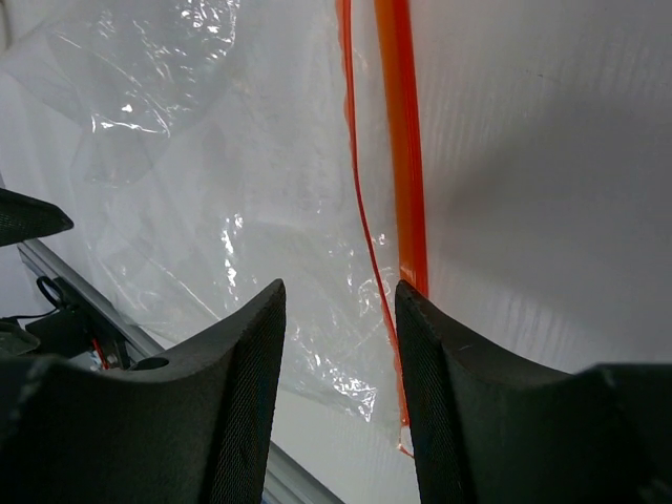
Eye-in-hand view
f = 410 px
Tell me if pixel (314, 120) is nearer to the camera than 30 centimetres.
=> yes
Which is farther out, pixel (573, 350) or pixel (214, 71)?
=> pixel (214, 71)
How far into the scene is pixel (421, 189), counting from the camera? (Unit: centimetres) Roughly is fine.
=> 17 centimetres
